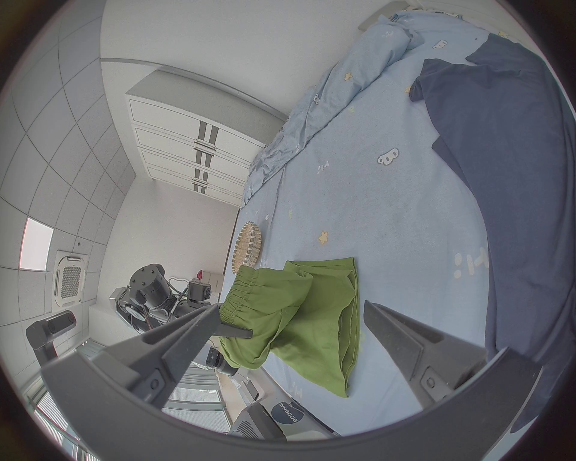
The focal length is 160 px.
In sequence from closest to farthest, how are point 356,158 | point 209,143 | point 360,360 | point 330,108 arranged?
1. point 360,360
2. point 356,158
3. point 330,108
4. point 209,143

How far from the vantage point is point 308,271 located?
14.28 inches

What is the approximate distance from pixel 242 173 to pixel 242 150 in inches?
15.80

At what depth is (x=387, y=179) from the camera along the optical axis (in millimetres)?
267

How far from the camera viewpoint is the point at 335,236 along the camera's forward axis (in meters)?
0.352

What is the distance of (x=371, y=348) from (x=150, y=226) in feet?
13.319

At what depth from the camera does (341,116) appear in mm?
463

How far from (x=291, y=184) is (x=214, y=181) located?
1.809 metres

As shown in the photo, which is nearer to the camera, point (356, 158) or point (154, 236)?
point (356, 158)

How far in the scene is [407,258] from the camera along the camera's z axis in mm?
202

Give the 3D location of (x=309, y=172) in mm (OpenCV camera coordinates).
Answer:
(77, -214, 549)

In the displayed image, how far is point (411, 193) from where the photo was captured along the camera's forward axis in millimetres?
219

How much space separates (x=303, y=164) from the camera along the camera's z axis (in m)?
0.610

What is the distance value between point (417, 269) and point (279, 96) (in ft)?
5.954

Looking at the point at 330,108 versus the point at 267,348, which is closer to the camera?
the point at 267,348

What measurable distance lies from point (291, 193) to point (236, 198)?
2.064m

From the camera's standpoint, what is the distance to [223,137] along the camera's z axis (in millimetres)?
1285

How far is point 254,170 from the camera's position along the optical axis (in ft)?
3.528

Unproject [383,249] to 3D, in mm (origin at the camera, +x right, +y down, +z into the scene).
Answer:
(164, 32, 242)

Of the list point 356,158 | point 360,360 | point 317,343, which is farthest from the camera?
point 356,158

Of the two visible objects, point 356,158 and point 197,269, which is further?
point 197,269

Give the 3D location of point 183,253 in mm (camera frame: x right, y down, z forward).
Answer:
(-2304, 504, 3015)

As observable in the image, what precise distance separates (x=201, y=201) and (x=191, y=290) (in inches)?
144.37
